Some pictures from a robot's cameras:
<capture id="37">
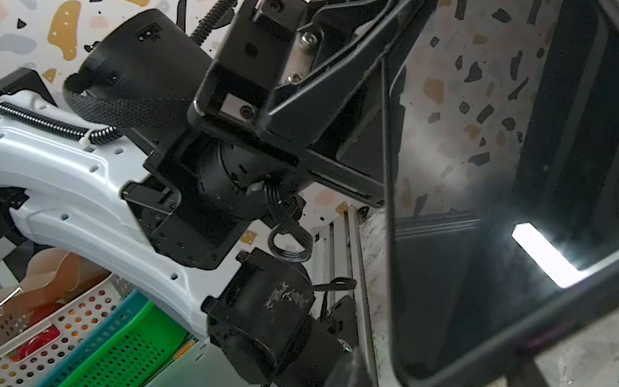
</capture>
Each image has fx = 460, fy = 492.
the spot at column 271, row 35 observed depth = 8 inches
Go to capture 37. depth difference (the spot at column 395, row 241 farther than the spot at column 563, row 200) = 2 inches
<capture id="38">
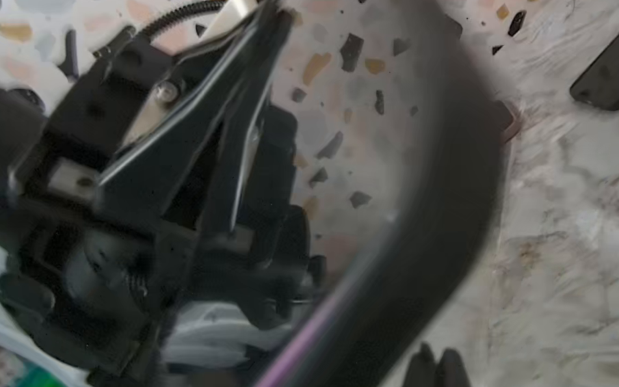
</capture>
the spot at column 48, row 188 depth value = 8 inches
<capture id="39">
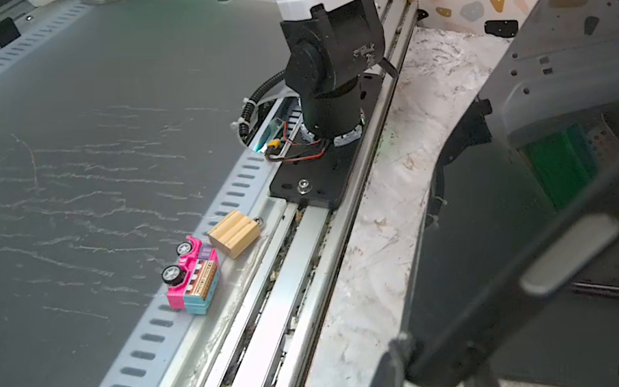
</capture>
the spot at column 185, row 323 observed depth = 16 inches
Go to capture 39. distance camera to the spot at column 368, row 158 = 19 inches
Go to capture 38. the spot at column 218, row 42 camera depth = 7 inches
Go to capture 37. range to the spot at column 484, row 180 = 3 inches
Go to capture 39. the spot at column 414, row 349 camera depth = 4 inches
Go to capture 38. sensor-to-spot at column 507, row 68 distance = 23 inches
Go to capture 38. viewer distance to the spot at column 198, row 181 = 7 inches
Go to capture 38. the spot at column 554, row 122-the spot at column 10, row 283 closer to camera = The spot at column 10, row 283
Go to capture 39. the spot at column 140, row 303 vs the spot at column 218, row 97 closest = The spot at column 140, row 303
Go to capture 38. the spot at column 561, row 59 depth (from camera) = 19 inches
